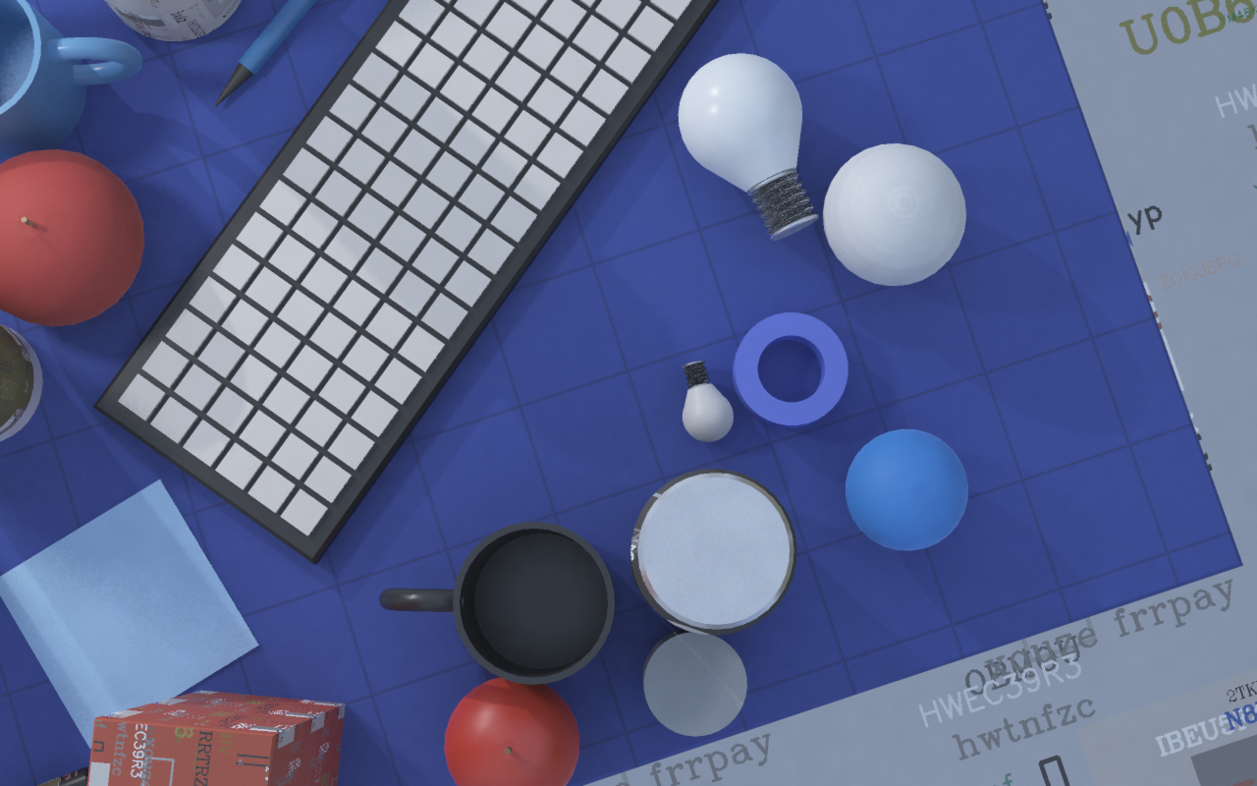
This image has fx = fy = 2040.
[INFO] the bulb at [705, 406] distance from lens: 95.9 centimetres
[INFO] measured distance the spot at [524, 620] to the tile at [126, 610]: 19.0 centimetres
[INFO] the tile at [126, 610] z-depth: 97.0 centimetres
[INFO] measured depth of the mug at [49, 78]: 93.5 centimetres
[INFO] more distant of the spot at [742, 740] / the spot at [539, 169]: the spot at [742, 740]
